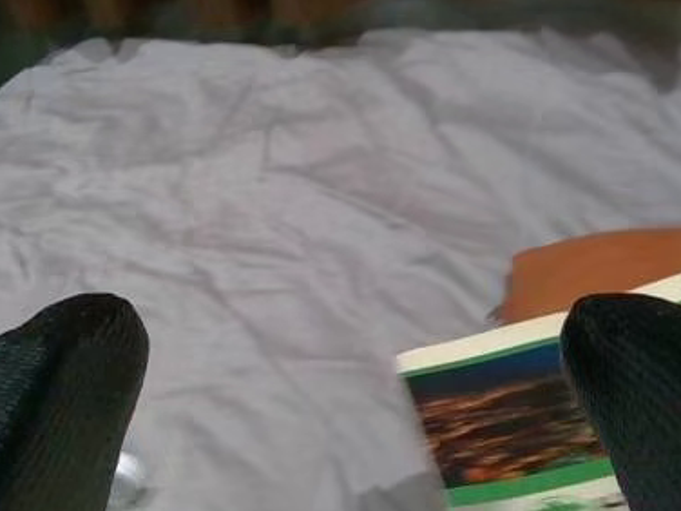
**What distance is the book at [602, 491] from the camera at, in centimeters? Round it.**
About 27 centimeters.

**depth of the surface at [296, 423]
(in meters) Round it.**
Close to 0.47 meters.

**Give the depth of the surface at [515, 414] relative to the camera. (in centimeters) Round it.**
31 centimeters or so.

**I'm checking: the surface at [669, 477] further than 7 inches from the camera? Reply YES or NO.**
NO

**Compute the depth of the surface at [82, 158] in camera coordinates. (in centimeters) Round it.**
80 centimeters, roughly.

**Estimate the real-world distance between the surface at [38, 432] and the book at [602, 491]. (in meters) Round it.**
Estimated: 0.25 meters.

